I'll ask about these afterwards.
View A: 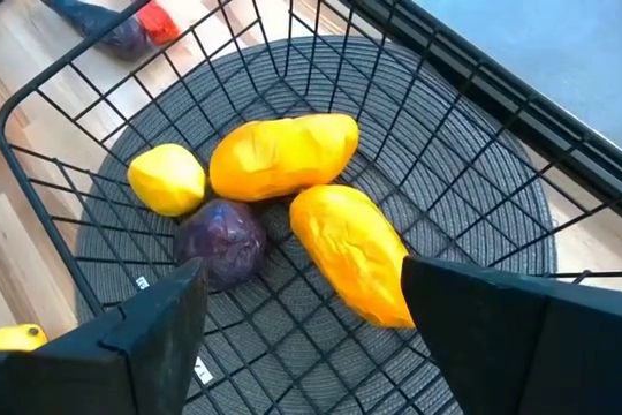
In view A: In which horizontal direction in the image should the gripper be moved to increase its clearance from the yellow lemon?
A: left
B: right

B

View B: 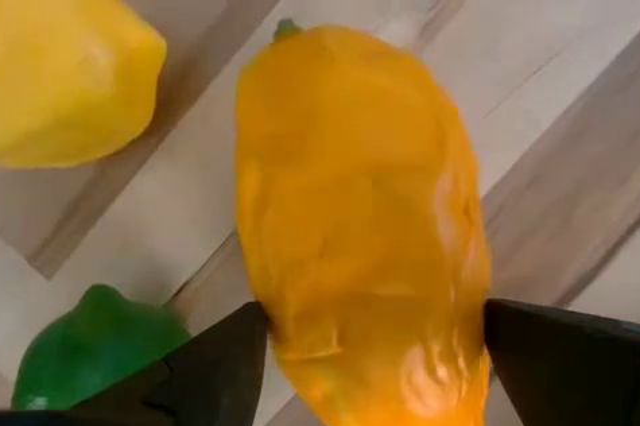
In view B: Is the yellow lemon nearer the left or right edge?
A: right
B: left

B

